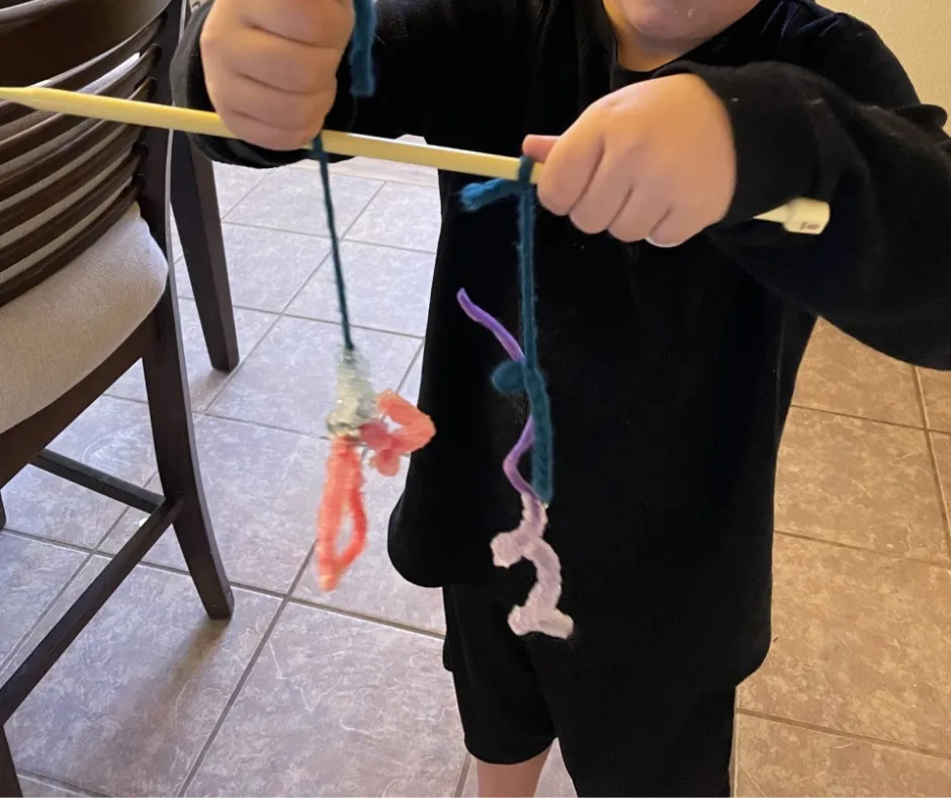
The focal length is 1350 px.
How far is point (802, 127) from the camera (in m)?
0.623
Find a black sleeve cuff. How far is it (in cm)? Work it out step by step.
Location: (763, 133)
Edge pixels: (743, 68), (783, 204)
Size in the image = sqrt((783 - 743)^2 + (204 - 68)^2) = 142 px
Real size ≈ 6.5 cm
Depth = focal length * real size / size in the image = 1350 * 6.5 / 142 = 61.8 cm
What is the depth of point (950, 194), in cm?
66.1
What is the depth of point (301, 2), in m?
0.641
